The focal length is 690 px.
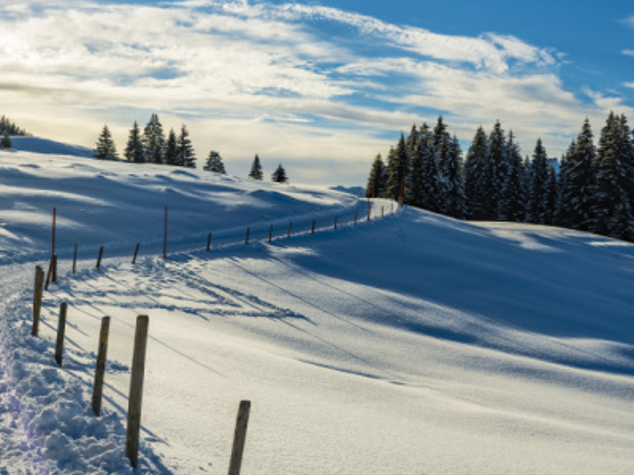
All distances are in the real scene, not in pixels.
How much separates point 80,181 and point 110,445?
4911cm

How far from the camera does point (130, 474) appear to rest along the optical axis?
6.96m

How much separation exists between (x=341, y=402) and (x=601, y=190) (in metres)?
58.9

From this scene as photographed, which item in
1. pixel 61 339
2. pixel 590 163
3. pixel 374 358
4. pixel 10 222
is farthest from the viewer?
pixel 590 163

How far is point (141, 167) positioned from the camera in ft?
227

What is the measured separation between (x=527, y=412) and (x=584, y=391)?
3.82 meters

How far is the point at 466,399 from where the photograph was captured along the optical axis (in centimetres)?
1270

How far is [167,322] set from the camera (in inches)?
699

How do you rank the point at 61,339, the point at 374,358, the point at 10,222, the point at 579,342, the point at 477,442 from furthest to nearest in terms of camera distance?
the point at 10,222 > the point at 579,342 > the point at 374,358 > the point at 61,339 > the point at 477,442

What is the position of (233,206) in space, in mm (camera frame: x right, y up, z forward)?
(-6135, 2277, 50826)

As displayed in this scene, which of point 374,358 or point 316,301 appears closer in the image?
point 374,358

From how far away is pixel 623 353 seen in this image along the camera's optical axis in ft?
69.7

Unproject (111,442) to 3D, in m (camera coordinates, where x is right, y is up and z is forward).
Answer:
(-2.25, -2.25, 7.56)

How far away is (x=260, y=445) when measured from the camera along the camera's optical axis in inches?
322

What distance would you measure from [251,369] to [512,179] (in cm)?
6744

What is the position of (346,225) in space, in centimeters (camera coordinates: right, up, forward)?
(191, 78, 4506)

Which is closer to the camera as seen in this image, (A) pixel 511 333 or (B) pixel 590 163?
(A) pixel 511 333

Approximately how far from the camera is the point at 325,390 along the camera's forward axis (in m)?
11.8

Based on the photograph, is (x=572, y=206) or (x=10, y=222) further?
(x=572, y=206)

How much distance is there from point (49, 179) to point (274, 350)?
1691 inches

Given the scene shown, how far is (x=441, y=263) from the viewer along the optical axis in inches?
1374

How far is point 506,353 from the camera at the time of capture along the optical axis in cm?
1941

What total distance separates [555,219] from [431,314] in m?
48.1
